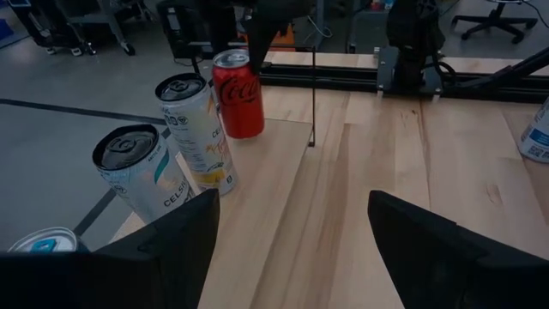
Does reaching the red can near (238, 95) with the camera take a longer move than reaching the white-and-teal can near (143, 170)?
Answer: Yes.
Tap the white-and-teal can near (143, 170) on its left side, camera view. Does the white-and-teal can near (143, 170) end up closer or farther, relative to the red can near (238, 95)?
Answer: Closer.
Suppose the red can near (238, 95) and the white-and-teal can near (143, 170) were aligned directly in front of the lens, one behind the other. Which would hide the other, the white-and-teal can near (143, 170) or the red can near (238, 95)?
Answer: The white-and-teal can.
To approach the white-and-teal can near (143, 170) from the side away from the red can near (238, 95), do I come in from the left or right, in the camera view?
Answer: Left.
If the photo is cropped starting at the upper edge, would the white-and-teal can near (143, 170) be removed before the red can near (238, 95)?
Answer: No.
